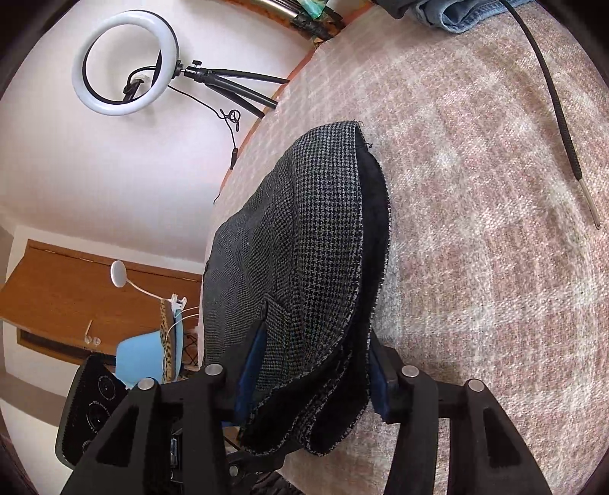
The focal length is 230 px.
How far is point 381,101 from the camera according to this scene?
0.139 m

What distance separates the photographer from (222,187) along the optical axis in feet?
2.404

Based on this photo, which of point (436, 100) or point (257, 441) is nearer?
point (257, 441)

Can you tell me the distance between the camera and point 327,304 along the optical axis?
0.350 feet

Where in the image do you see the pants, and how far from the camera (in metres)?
(304, 244), 0.119 metres

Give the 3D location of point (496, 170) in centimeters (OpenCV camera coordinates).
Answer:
(8.4, -4.1, 7.2)

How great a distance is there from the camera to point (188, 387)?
0.063 m

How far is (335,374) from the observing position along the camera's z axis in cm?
9.7

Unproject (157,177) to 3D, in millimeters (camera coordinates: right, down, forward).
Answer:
(-560, -323, 703)

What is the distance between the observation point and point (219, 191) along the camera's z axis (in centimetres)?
83.3

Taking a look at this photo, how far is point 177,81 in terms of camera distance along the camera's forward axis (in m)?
0.354

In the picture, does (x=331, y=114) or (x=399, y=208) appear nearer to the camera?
(x=399, y=208)

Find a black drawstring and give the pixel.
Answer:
[559,114]

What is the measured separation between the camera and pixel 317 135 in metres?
0.128

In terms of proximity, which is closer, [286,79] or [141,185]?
[286,79]

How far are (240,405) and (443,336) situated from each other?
3.36 inches

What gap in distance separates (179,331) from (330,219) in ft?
3.189

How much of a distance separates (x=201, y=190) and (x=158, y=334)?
0.825 meters

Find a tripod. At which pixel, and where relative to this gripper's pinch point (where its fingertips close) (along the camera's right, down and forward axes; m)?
(204, 75), offset (-0.192, -0.386, 0.170)

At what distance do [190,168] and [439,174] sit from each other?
2.610ft
